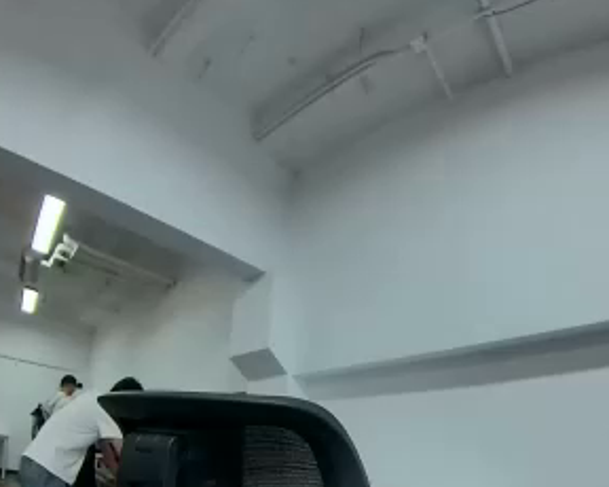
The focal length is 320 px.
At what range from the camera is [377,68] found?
2.01 m

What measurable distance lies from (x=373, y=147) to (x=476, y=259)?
1207 mm

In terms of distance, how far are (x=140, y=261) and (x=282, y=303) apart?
2.79 m

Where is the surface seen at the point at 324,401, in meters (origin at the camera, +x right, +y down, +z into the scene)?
(0.108, 0.939, 1.756)

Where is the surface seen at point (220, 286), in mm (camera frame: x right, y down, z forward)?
(-805, 392, 3057)

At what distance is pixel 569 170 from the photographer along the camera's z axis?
1.26m

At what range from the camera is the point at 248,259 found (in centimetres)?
210.0

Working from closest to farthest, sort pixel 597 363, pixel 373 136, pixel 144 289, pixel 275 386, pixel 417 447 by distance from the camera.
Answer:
1. pixel 597 363
2. pixel 417 447
3. pixel 275 386
4. pixel 373 136
5. pixel 144 289

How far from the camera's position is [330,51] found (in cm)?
213.5

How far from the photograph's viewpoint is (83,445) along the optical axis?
145.7 centimetres

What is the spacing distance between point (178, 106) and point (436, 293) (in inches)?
77.07

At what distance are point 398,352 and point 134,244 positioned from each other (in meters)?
3.63

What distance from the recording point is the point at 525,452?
940 millimetres

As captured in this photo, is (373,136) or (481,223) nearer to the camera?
(481,223)

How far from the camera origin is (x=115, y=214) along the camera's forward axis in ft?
5.55

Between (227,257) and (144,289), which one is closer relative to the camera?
(227,257)

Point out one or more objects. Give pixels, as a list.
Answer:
- chair (223, 445)

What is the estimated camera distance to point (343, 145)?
2.54 m
